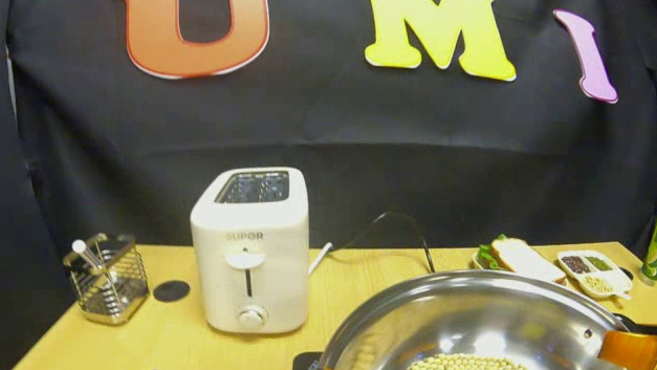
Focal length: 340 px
Input: What's the 3D distance point column 486, row 171 to point column 91, row 199? Roughly is fine. Say it as you would aloud.
Output: Eighty-two centimetres
Input: Which is farther out, point column 91, row 199 or point column 441, row 312?
Output: Point column 91, row 199
Input: how far is it point column 288, row 214 to point column 356, row 205
Roughly is fine. Say it as you would aloud.
Output: Thirty-six centimetres
Input: Range to point column 356, row 205? Roughly is fine. Say it as you would aloud.
Output: Sixty-five centimetres
Input: What's the distance from my viewpoint to point column 48, row 338? Roughly is fine. Say it as you would aloud.
Output: Twenty-four centimetres
Input: Compute the depth of point column 486, row 171 in camera coordinates. Roughly is fine. Say it as you would aloud.
Output: Sixty-six centimetres
